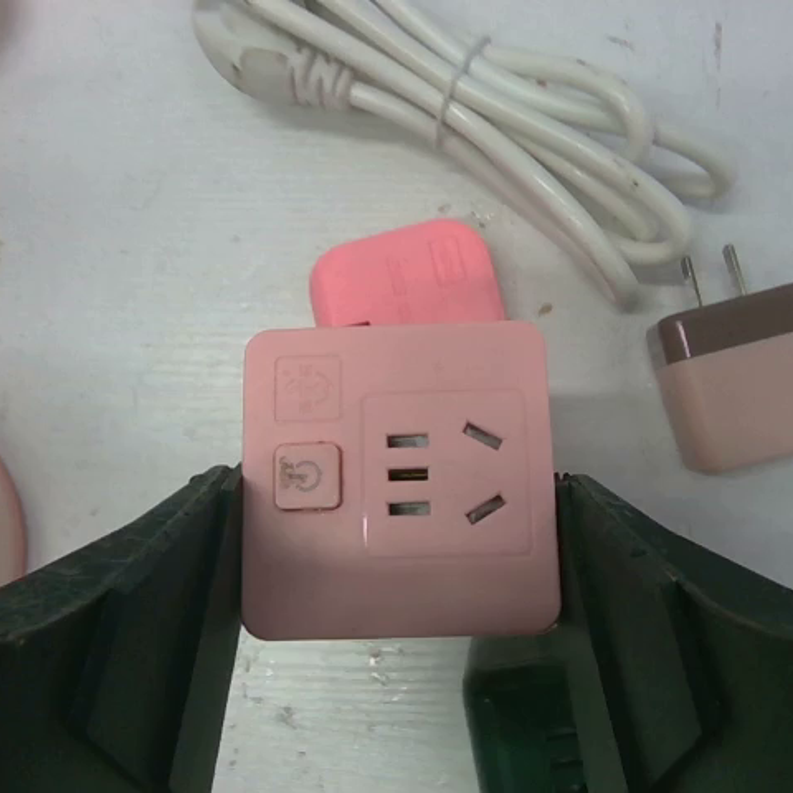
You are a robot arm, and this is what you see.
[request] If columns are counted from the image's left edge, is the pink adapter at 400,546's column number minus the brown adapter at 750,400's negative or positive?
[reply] negative
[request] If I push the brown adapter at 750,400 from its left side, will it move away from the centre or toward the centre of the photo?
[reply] away from the centre
